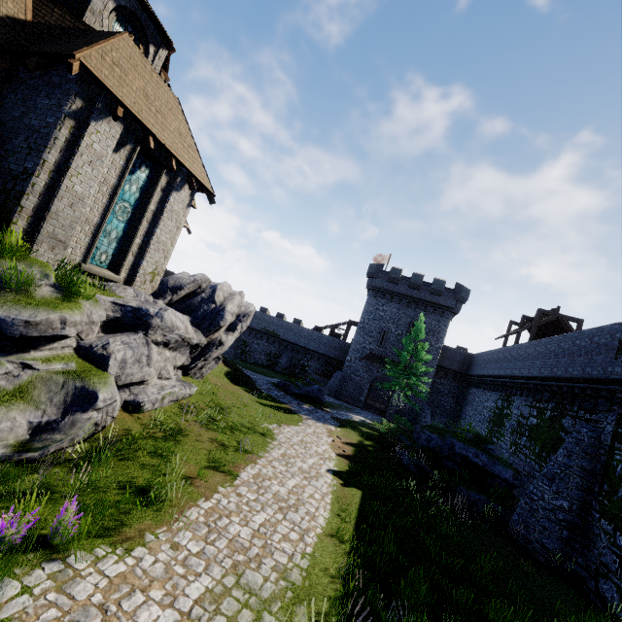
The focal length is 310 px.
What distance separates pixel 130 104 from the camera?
10477 millimetres

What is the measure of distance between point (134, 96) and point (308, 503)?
14901 mm

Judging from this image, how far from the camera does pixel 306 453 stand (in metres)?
14.2

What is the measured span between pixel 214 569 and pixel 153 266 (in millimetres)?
11363

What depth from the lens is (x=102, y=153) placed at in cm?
1023

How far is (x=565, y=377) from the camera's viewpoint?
1588cm

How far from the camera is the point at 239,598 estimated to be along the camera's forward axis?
563cm

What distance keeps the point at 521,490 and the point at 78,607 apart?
68.8ft

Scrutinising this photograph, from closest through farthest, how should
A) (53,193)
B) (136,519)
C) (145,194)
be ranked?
(136,519) < (53,193) < (145,194)

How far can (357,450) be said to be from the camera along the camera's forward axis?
18.2 metres

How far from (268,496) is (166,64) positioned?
67.9 ft

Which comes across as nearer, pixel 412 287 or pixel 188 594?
pixel 188 594

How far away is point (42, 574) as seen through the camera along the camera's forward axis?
15.5ft

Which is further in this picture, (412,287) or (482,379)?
(412,287)

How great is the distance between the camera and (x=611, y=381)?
1260 cm

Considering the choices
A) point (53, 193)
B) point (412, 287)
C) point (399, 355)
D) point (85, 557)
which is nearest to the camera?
point (85, 557)

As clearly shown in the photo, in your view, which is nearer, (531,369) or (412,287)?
(531,369)

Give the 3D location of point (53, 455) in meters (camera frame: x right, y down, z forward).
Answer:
(-6.15, 3.45, 7.44)

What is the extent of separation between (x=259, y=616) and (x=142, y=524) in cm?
295

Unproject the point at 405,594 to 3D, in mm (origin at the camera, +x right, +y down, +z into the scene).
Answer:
(2138, 6391, 7016)

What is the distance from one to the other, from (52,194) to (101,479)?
826cm

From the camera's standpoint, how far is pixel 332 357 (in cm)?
4128

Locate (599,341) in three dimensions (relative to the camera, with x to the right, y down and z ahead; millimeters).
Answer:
(13146, 1397, 14188)
